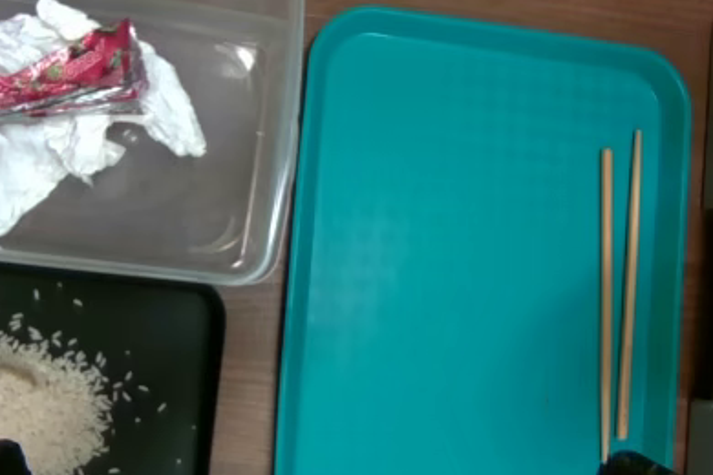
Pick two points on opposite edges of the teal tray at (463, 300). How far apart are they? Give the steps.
Real span ≈ 30.5 cm
Edge pixels: (287, 293), (681, 319)
Apparent span = √((681 − 287)² + (319 − 293)²) = 395 px
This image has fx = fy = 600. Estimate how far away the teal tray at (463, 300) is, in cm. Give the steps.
Depth = focal length × real span ÷ apparent span = 600 × 30.5 ÷ 395 = 46.3 cm
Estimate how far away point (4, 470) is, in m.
0.09
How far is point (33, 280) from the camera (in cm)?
39.5
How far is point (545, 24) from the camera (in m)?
0.46
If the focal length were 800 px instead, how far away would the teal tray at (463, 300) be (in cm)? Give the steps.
Depth = focal length × real span ÷ apparent span = 800 × 30.5 ÷ 395 = 61.8 cm
